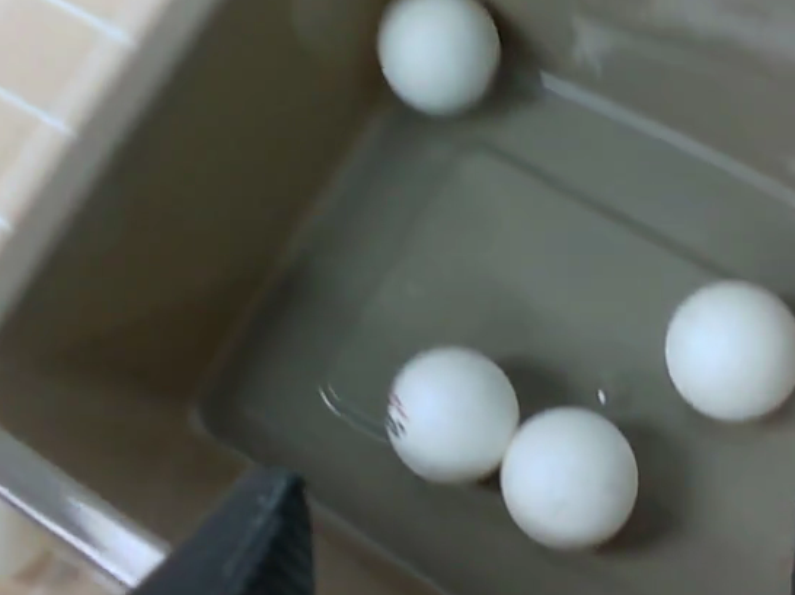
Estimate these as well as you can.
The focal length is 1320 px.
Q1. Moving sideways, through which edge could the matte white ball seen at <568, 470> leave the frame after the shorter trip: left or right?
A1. right

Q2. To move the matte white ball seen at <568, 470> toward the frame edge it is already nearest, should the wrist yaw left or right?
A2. left

